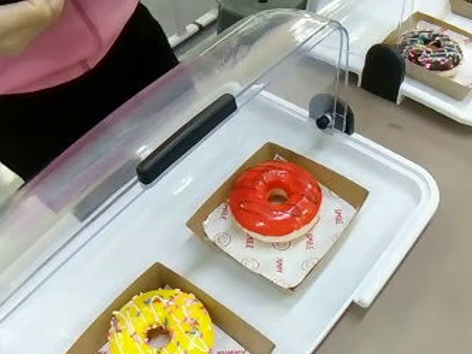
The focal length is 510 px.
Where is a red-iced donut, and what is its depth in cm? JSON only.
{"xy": [277, 196], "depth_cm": 51.9}
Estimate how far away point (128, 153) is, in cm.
34.9
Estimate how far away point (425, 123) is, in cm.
60.9
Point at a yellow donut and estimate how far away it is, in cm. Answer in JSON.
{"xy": [173, 312], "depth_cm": 44.3}
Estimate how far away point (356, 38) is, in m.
0.62
